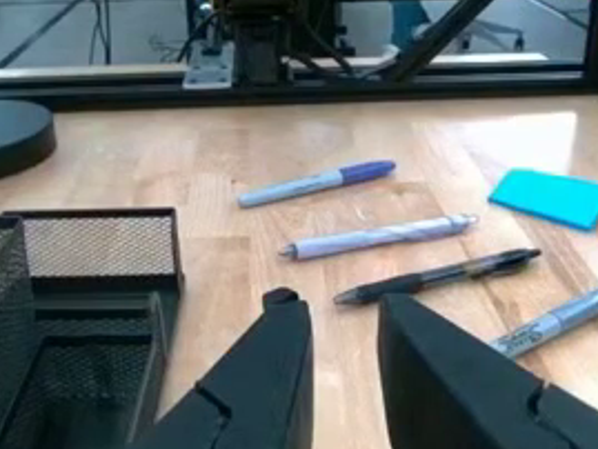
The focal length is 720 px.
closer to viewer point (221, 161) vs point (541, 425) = Point (541, 425)
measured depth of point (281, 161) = 617mm
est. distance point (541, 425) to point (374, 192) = 496mm
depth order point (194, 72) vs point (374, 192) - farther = Point (194, 72)
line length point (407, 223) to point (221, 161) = 194mm
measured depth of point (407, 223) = 498mm
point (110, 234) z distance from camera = 433mm
